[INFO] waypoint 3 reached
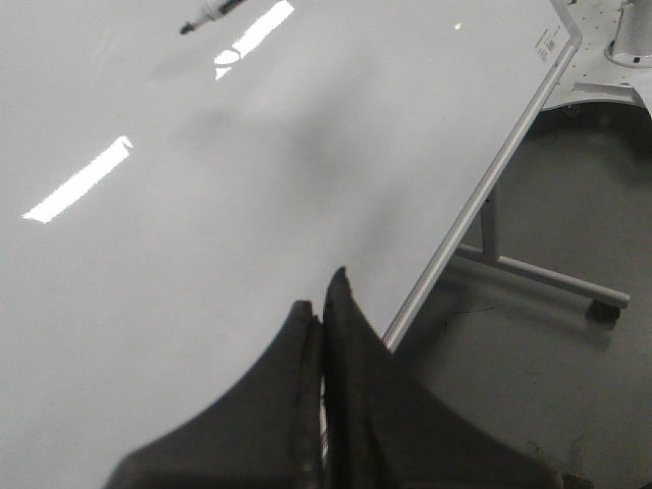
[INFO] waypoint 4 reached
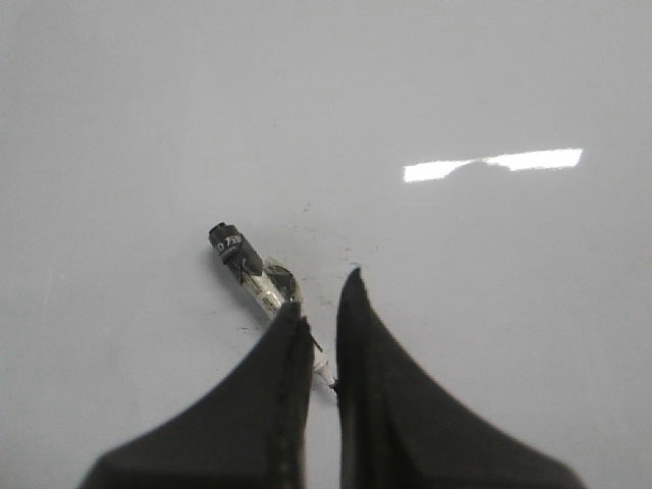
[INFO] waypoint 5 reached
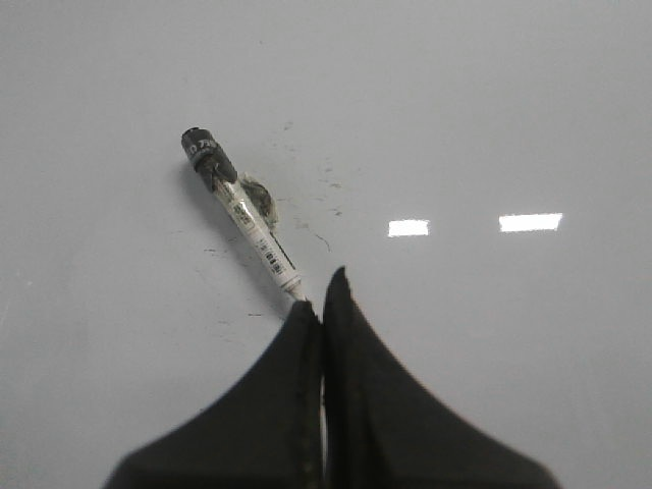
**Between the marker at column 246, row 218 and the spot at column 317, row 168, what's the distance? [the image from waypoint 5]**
2.4 inches

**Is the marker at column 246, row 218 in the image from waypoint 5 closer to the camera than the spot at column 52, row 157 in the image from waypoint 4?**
Yep

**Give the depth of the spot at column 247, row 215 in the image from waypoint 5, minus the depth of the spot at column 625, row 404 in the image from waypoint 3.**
-29.2 inches

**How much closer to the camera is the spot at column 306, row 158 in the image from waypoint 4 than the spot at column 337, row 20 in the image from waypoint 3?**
4.3 inches

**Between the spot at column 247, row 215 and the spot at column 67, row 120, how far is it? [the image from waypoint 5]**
5.7 inches

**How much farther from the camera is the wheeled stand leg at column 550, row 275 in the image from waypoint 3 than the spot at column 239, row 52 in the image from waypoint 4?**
34.9 inches

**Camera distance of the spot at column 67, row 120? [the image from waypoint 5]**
13.3 inches

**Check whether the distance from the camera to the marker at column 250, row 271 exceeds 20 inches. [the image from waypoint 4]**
Nope

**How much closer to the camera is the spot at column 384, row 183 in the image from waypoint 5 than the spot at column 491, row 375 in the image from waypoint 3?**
32.5 inches

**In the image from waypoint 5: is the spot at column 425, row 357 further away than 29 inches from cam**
Nope

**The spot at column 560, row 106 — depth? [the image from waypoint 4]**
13.0 inches

